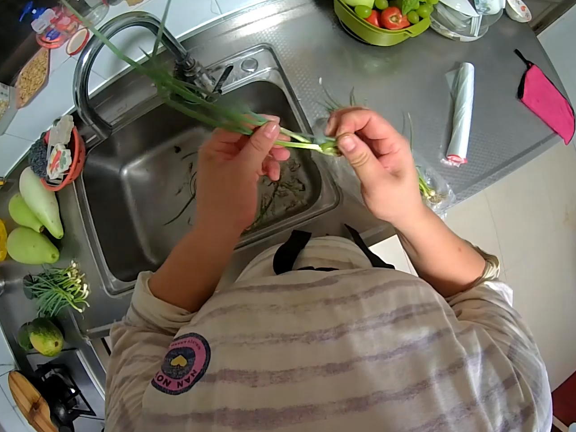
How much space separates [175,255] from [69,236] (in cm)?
60.5

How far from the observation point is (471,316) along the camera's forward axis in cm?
23.5

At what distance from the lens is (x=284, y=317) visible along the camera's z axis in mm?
232

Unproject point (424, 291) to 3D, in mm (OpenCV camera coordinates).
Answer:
(132, 74, 239)

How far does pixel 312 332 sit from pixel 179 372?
119 mm

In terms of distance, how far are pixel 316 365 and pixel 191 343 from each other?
0.11 meters

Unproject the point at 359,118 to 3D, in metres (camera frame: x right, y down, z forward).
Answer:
(0.060, -0.081, 0.218)

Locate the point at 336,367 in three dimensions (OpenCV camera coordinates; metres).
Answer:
(0.037, 0.117, 0.188)

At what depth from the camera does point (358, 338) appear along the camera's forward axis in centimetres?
20.7

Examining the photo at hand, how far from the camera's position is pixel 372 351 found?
0.19 meters

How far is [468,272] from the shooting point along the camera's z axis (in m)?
0.28

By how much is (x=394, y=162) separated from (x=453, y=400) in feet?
0.67

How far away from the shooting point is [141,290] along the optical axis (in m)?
0.28

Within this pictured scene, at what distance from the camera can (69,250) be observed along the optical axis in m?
0.60

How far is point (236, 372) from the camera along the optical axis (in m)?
0.19

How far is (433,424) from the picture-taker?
0.432 feet

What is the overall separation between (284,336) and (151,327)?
172mm

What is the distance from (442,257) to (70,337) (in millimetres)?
977
